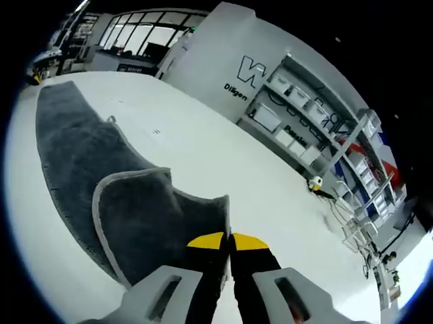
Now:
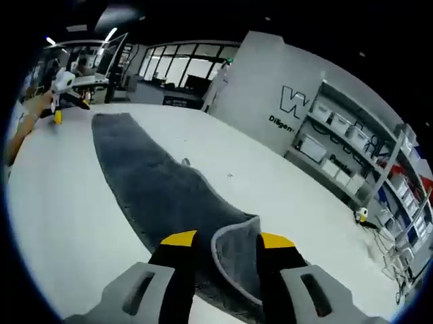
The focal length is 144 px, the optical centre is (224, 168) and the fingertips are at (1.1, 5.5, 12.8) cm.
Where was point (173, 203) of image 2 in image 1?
[85, 158]
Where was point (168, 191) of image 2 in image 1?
[83, 147]
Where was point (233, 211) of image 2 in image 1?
[143, 163]
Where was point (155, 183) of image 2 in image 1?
[75, 141]
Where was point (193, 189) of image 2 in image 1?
[107, 143]
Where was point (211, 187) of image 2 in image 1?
[126, 140]
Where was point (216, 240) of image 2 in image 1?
[103, 189]
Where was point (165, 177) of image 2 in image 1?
[85, 135]
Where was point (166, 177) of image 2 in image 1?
[86, 135]
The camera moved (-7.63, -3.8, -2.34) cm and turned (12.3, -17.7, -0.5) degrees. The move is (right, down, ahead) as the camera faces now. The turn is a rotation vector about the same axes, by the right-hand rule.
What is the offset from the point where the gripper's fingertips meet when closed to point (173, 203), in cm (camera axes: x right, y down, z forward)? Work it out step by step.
Match in image 1: (85, 158)
Lens distortion: too large to triangulate
Estimated depth ~ 22.1 cm
Right of the camera ~ -8.3 cm
Down from the camera ~ 5.8 cm
Offset = (right, down, depth) - fingertips = (-8.3, 5.8, 22.1) - (1.1, 5.5, 12.8) = (-9.4, 0.3, 9.3) cm
Between the fingers? no
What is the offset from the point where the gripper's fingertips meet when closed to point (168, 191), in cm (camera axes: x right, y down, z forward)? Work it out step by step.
Match in image 1: (83, 147)
Lens distortion: too large to triangulate
Estimated depth ~ 23.7 cm
Right of the camera ~ -9.9 cm
Down from the camera ~ 4.1 cm
Offset = (right, down, depth) - fingertips = (-9.9, 4.1, 23.7) - (1.1, 5.5, 12.8) = (-11.0, -1.4, 10.9) cm
Between the fingers? no
